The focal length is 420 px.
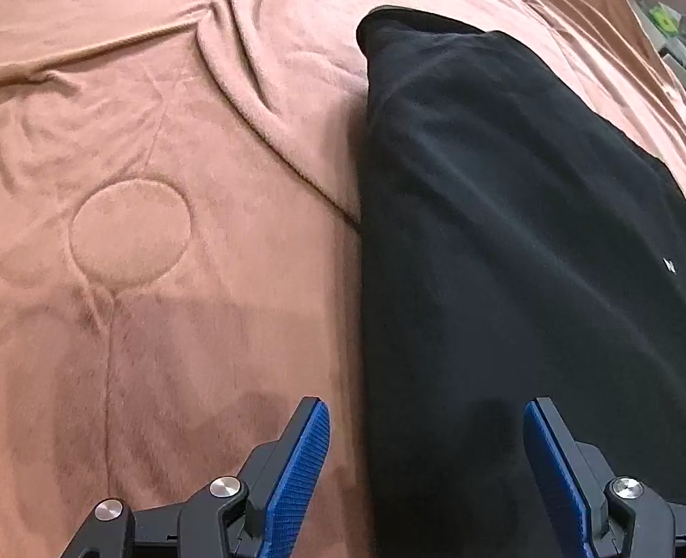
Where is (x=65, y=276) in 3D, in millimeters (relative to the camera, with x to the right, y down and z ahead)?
(-115, -2, 145)

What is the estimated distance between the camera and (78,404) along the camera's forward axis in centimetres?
12.9

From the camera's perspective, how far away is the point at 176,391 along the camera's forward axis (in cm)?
14.4

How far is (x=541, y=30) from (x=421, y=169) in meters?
0.415

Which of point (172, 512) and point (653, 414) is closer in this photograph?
point (172, 512)

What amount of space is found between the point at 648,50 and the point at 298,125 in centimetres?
77.3

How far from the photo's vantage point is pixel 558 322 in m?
0.139

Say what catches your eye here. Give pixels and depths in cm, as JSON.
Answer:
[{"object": "folded black garment", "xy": [522, 245], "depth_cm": 14.7}, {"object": "rumpled rust-brown blanket", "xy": [133, 109], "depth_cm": 18.9}, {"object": "orange bedspread", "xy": [78, 149], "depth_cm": 16.7}]

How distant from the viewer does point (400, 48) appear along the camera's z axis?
195 millimetres

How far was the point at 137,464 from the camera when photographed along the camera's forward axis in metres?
0.128

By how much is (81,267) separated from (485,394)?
6.37 inches

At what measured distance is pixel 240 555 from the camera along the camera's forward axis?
0.063m

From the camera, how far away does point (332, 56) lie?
253 millimetres

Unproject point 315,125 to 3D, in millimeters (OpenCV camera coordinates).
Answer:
(-17, -84, 220)

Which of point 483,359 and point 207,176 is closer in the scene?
point 483,359

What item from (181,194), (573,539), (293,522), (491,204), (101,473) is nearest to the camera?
(573,539)

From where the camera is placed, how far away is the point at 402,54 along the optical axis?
0.191 m

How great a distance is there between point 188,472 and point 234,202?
0.114m
